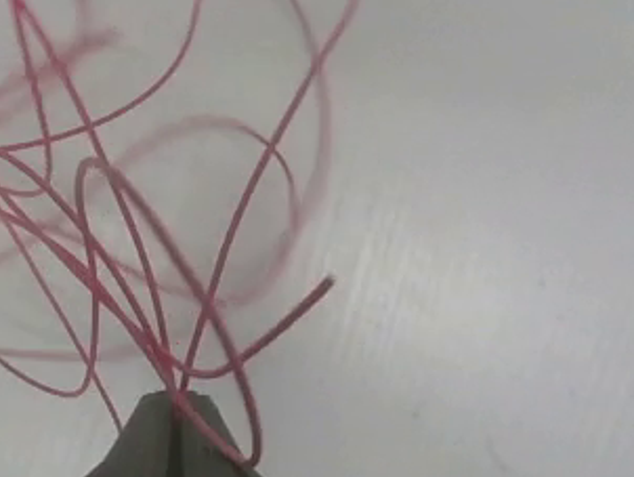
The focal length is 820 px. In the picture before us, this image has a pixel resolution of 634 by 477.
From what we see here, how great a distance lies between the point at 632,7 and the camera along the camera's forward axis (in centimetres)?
28.3

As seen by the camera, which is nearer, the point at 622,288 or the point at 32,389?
the point at 32,389

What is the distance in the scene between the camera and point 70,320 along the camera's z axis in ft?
0.860

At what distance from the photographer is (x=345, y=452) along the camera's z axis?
274 mm

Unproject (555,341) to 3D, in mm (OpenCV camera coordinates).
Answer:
(77, 34, 281)

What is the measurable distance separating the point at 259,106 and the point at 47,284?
3.53 inches

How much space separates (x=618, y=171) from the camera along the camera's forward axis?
28.3 centimetres

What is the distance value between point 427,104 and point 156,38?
0.089 metres

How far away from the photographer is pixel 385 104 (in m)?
0.274

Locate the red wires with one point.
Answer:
[97,171]

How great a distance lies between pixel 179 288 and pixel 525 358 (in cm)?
11.5

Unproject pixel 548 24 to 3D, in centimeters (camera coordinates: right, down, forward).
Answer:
(7.1, -6.6, 28.0)

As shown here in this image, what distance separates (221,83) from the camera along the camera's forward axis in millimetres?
268

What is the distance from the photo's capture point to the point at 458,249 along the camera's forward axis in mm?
277

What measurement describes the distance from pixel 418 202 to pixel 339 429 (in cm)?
7.8

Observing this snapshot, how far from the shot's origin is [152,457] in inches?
4.15
